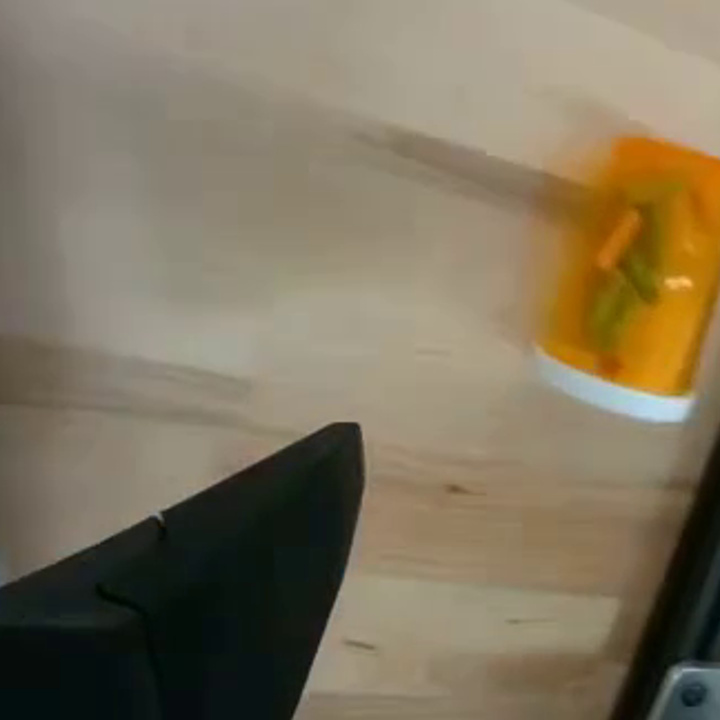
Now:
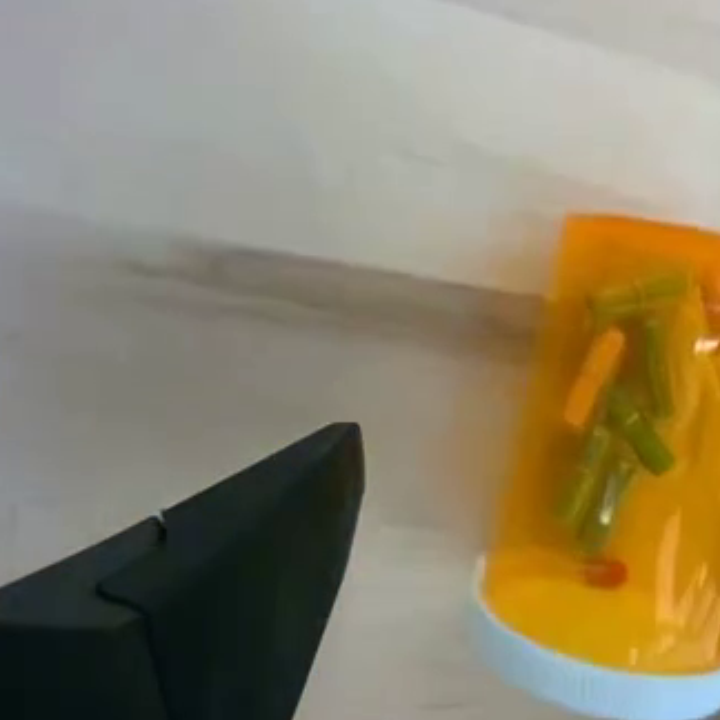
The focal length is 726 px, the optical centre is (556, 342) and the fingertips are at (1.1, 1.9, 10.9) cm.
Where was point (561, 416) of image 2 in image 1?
[595, 262]
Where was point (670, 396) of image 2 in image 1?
[666, 253]
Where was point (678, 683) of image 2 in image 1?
[659, 399]
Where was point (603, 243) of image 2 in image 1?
[637, 157]
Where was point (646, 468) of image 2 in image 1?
[642, 300]
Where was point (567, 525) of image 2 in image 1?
[592, 327]
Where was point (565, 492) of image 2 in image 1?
[592, 307]
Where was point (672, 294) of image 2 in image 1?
[671, 194]
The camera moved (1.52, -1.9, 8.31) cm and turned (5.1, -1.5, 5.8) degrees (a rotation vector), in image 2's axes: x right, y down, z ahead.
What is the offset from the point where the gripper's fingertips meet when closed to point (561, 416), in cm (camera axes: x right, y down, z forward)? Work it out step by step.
Match in image 1: (595, 262)
Lens distortion: small
With the camera's turn undone = (595, 262) rotated by (-5.1, 1.5, -5.8) degrees = (609, 322)
Shift in y = 322 - 416 = -94 px
Pixels from centre = 322 - 342 = -20 px
Depth = (focal length * move down - pixels from centre * move ahead) / shift = (726 * (-1.9) - (-20) * 8.31) / (-94) = (-1379.4 - (-166.2)) / (-94) = -1213.2 / (-94) = 12.9 cm
Right of the camera = (x - centre x) * depth / focal length = (561 - 556) * 12.9 / 726 = 0.1 cm
Down from the camera = (y - centre y) * depth / focal length = (416 - 342) * 12.9 / 726 = 1.3 cm
From the fingertips = (right, down, depth) - fingertips = (0.1, 1.3, 12.9) - (1.1, 1.9, 10.9) = (-1.0, -0.6, 2.0) cm
Would the fingertips close on that exact spot? no
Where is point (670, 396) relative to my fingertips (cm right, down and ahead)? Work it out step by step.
Match in image 1: (666, 253)
Lens distortion: small
With the camera's turn undone = (666, 253) rotated by (-5.1, 1.5, -5.8) degrees = (678, 306)
Shift in y = 306 - 396 = -90 px
Pixels from centre = 306 - 342 = -36 px
Depth = (focal length * move down - pixels from centre * move ahead) / shift = (726 * (-1.9) - (-36) * 8.31) / (-90) = (-1379.4 - (-299.16)) / (-90) = -1080.24 / (-90) = 12.0 cm
Right of the camera = (x - centre x) * depth / focal length = (670 - 556) * 12.0 / 726 = 1.9 cm
Down from the camera = (y - centre y) * depth / focal length = (396 - 342) * 12.0 / 726 = 0.9 cm
From the fingertips = (right, down, depth) - fingertips = (1.9, 0.9, 12.0) - (1.1, 1.9, 10.9) = (0.8, -1.0, 1.1) cm
Would the fingertips close on that exact spot? maybe
